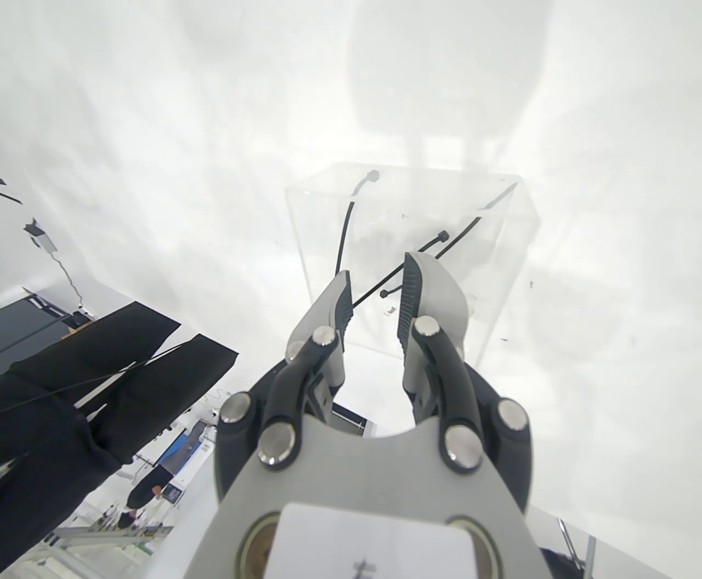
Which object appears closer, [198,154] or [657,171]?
[657,171]

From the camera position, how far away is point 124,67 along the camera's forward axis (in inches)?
5.47

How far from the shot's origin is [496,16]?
0.079m

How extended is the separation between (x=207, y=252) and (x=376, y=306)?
162 mm

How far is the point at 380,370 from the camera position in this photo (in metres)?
0.225

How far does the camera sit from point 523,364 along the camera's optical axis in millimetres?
159

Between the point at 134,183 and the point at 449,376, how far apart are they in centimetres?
26.8

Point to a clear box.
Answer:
(512, 263)

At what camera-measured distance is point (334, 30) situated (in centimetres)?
9.6

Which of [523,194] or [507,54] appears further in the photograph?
[523,194]

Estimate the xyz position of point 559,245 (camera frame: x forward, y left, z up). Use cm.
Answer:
(11.1, -8.5, 1.2)

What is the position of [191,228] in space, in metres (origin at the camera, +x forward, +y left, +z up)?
(0.205, 0.152, 0.036)

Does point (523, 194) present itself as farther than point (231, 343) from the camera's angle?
No

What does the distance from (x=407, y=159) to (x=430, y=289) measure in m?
0.062

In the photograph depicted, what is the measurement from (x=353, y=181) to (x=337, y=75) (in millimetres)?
44

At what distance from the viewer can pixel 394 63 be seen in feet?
0.313

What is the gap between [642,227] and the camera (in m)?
0.097

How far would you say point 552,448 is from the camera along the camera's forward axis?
7.78 inches
